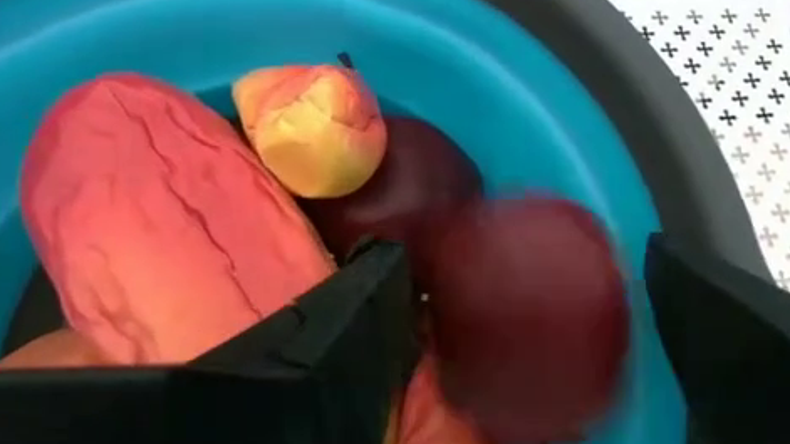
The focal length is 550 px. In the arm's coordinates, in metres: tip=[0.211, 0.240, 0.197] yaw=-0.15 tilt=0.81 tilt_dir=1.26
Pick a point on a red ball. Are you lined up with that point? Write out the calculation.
Red ball: pixel (529, 304)
Spot straight below the gripper: (525, 252)
Error right in the picture ≈ -0.001 m
Error up in the picture ≈ -0.011 m
Picture right, in the arm's axes = (cos(yaw), sin(yaw)) = (cos(-0.15), sin(-0.15)) = (0.989, -0.149)
Picture up, in the arm's axes = (-sin(yaw), cos(yaw)) = (0.149, 0.989)
Move = error right × picture right + error up × picture up = -0.001 × (0.989, -0.149) + (-0.011) × (0.149, 0.989) = (-0.003, -0.011) m
New position = tip + move = (0.211, 0.240) + (-0.003, -0.011) = (0.208, 0.229) m
Distance to move = √((-0.003)² + (-0.011)²) = 0.011 m
Lined up (within 0.02 m)? 0.011 < 0.02, so yes
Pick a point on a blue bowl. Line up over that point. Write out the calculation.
Blue bowl: pixel (492, 46)
Spot straight below the gripper: (525, 252)
Error right in the picture ≈ -0.006 m
Error up in the picture ≈ 0.054 m
Picture right, in the arm's axes = (cos(yaw), sin(yaw)) = (cos(-0.15), sin(-0.15)) = (0.989, -0.149)
Picture up, in the arm's axes = (-sin(yaw), cos(yaw)) = (0.149, 0.989)
Move = error right × picture right + error up × picture up = -0.006 × (0.989, -0.149) + 0.054 × (0.149, 0.989) = (0.002, 0.054) m
New position = tip + move = (0.211, 0.240) + (0.002, 0.054) = (0.213, 0.294) m
Distance to move = √(0.002² + 0.054²) = 0.054 m
Already lined up (within 0.02 m)? 0.054 ≥ 0.02, so no
